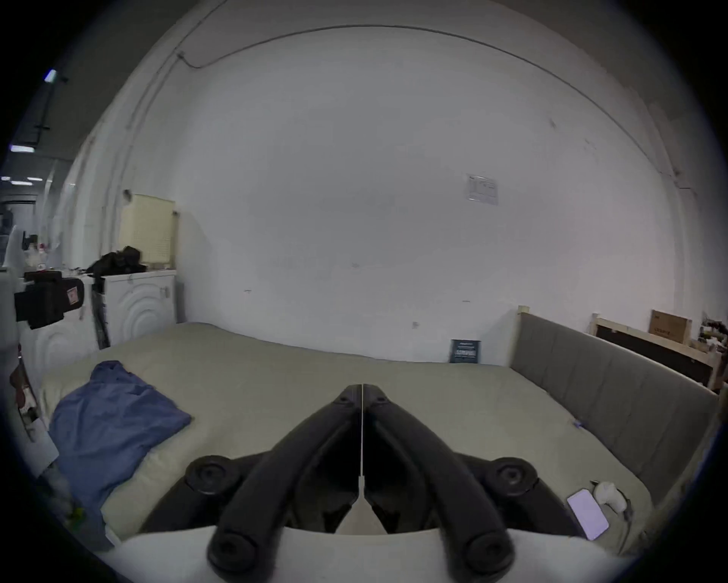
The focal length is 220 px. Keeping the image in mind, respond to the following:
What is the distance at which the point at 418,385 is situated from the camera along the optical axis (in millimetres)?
809

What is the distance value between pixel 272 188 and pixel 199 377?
103.9cm

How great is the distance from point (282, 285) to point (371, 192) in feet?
2.29

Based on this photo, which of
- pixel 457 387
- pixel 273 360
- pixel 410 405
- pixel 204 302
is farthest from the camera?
pixel 204 302

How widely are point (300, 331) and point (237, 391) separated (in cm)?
57.2

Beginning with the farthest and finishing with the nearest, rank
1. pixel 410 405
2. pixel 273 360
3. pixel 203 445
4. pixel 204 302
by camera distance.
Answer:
pixel 204 302, pixel 273 360, pixel 410 405, pixel 203 445

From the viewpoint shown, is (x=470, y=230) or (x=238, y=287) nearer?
(x=470, y=230)

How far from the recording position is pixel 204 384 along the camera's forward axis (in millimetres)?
574

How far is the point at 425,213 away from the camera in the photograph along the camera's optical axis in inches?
41.40

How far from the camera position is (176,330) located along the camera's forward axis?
0.95 meters

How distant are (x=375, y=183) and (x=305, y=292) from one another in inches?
27.31

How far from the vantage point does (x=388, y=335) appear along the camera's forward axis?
1122 millimetres

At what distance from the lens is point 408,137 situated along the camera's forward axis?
1.01m

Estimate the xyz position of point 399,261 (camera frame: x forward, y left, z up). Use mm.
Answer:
(1086, -183, 157)

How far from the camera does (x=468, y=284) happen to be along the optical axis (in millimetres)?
1069

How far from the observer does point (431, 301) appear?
3.584ft

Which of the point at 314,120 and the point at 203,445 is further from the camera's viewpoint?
the point at 314,120

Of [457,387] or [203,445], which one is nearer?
[203,445]

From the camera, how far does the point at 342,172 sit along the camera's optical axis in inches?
41.49

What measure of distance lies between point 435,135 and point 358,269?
0.92 meters

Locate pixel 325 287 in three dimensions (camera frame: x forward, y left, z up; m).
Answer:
(1.123, 0.201, 0.022)

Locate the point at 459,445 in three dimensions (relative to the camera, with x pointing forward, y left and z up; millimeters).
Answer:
(456, -262, -420)

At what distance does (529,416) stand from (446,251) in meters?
0.85
